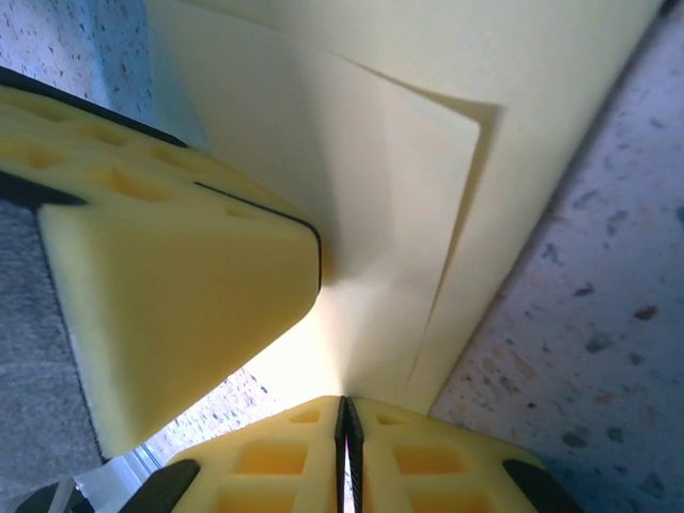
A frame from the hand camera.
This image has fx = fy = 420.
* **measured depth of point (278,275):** 0.064 m
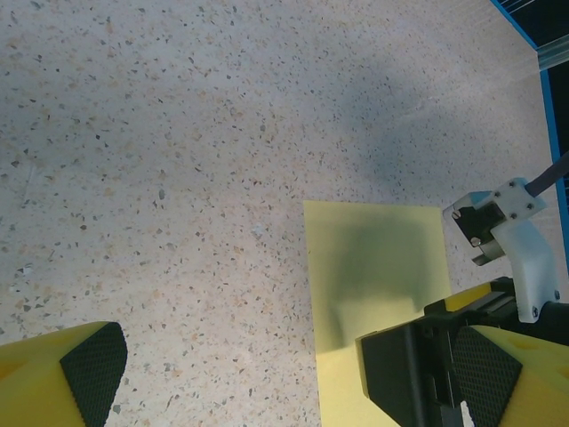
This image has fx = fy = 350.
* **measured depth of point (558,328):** 0.175 m
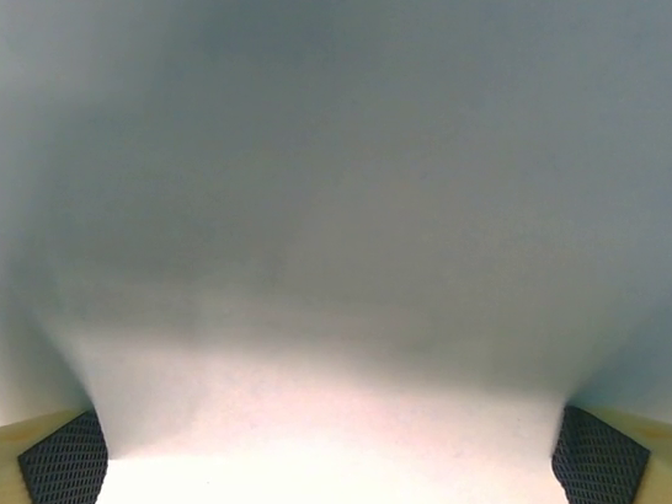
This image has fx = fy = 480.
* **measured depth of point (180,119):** 0.067 m
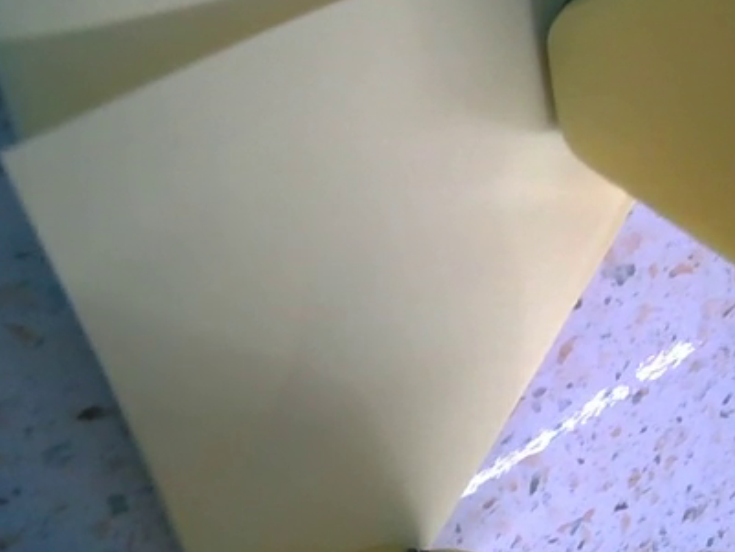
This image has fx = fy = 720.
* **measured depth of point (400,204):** 0.073 m
